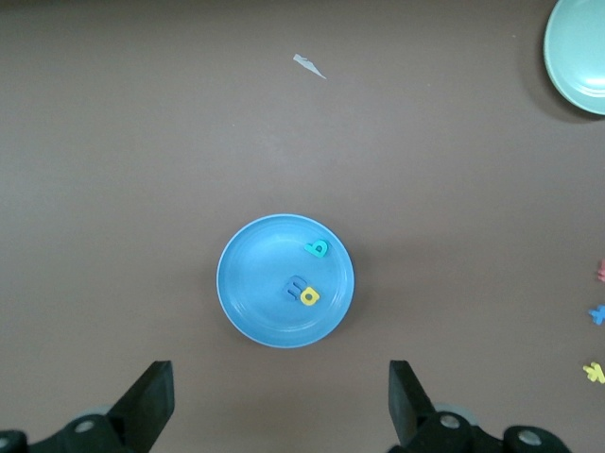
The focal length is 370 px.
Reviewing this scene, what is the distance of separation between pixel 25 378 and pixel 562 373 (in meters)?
0.839

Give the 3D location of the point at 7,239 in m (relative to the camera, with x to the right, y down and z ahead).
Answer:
(-0.445, 0.013, 0.542)

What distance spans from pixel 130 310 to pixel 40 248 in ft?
0.532

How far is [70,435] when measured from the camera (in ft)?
0.327

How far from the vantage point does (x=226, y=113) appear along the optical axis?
20.68 inches

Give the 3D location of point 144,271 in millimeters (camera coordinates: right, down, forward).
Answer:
(-242, 61, 548)

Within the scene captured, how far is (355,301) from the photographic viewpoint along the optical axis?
55.5 cm

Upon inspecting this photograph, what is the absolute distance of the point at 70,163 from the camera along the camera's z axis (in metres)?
0.531

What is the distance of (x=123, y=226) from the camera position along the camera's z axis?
54.1 cm

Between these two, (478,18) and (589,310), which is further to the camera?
(589,310)

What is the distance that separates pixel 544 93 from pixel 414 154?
8.16 inches

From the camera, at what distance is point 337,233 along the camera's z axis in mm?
545

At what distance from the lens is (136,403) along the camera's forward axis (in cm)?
11.8

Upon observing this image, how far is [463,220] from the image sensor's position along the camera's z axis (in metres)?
0.544

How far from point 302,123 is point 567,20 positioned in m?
0.395

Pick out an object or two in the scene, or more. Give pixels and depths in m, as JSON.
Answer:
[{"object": "blue plate", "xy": [255, 284], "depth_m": 0.546}]
